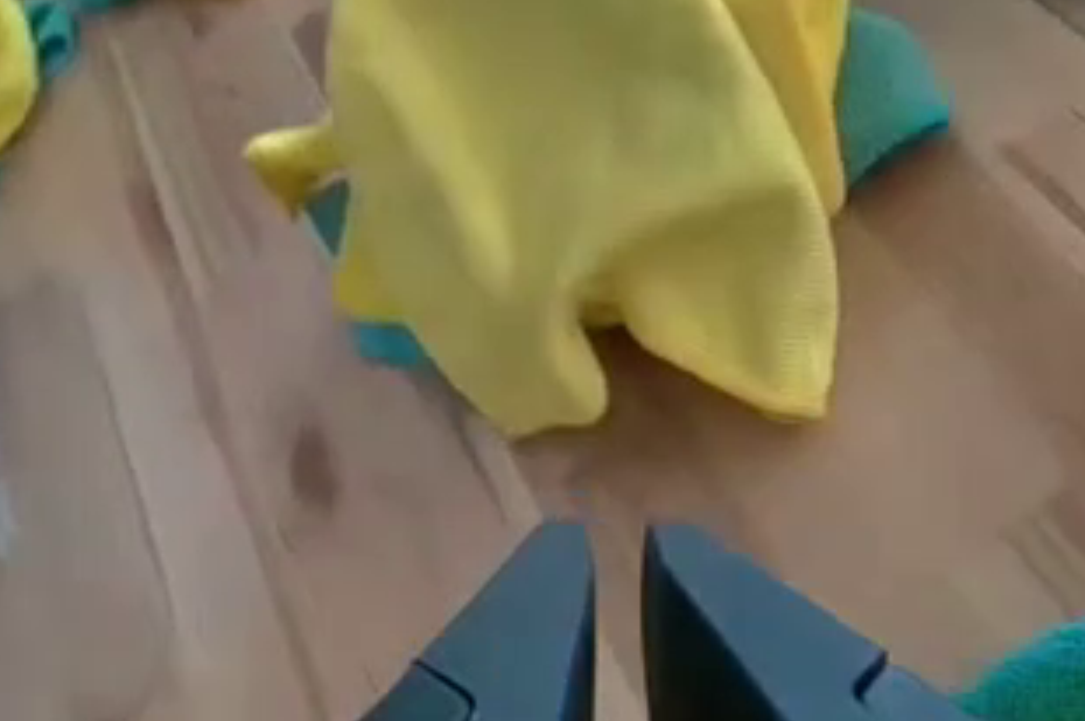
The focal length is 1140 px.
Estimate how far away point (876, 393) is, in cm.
32.7
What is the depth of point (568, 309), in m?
0.322
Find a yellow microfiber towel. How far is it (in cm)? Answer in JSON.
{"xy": [589, 5], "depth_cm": 31.2}
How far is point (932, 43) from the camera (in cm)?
37.3
